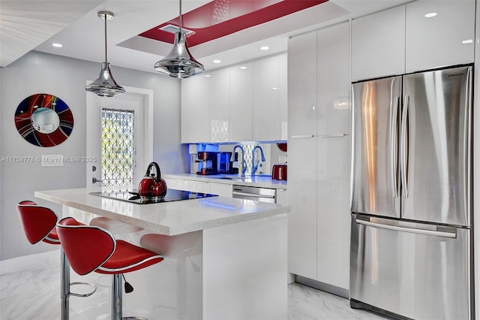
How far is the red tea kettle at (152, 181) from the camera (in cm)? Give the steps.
Opposite edges: (152, 161), (152, 201)
Physical size ≈ 28.0 cm
Size in the image = 201 − 161 = 40 px
Focal length ≈ 340 px
Distance from the camera = focal length × physical size ÷ size in the image = 340 × 28.0 ÷ 40 = 238.0 cm
